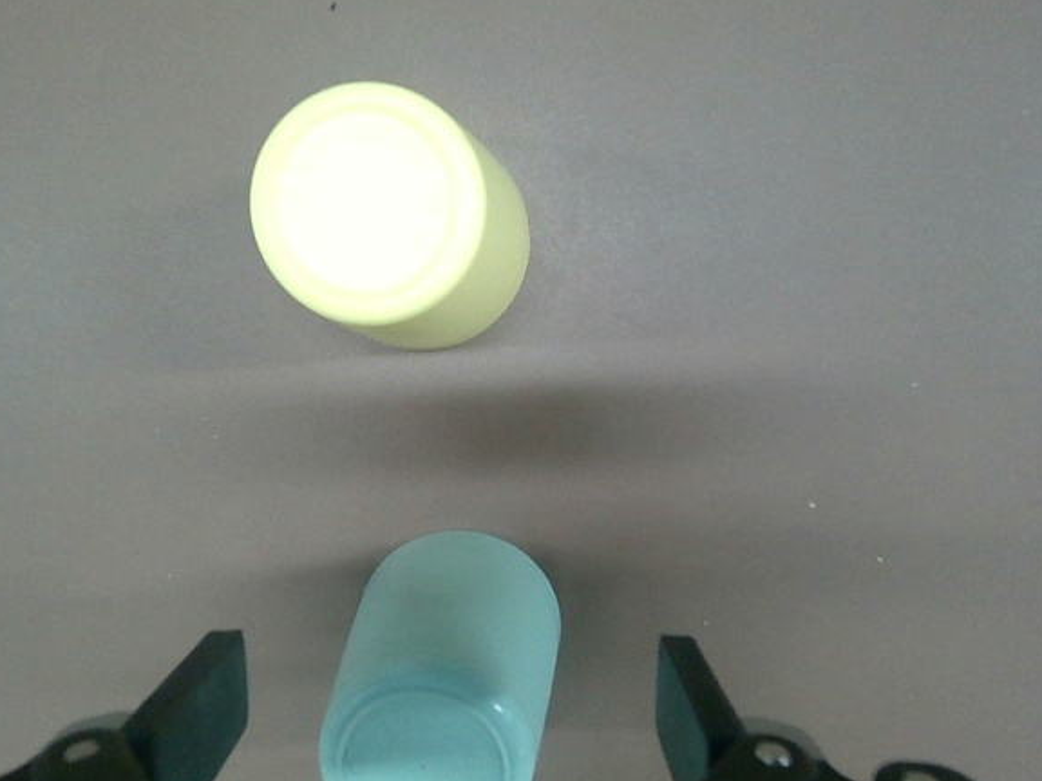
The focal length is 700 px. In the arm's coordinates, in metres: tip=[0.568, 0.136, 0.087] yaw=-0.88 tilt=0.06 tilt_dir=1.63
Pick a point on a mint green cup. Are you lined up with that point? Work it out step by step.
Mint green cup: at (445, 686)
Going straight down, the gripper lands at: (478, 576)
Error right in the image ≈ -0.004 m
Error up in the image ≈ -0.012 m
Image right, in the arm's axes = (cos(yaw), sin(yaw)) = (cos(-0.88), sin(-0.88)) = (0.637, -0.771)
Image up, in the arm's axes = (-sin(yaw), cos(yaw)) = (0.771, 0.637)
Move = error right × image right + error up × image up = -0.004 × (0.637, -0.771) + (-0.012) × (0.771, 0.637) = (-0.012, -0.005) m
Goal = tip + move = (0.568, 0.136) + (-0.012, -0.005) = (0.556, 0.131) m
Length of the move = √((-0.012)² + (-0.005)²) = 0.013 m
Lined up (within 0.02 m)? 0.013 < 0.02, so yes
